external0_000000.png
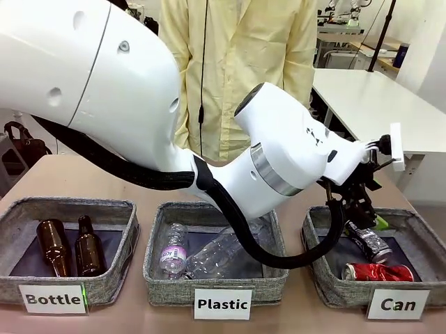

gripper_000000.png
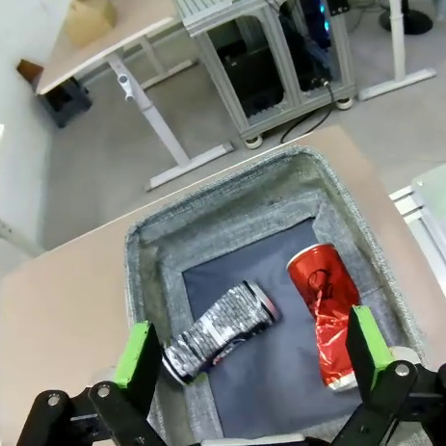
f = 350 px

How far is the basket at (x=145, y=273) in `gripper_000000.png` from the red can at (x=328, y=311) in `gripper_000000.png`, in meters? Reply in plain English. It comes to 0.196 metres.
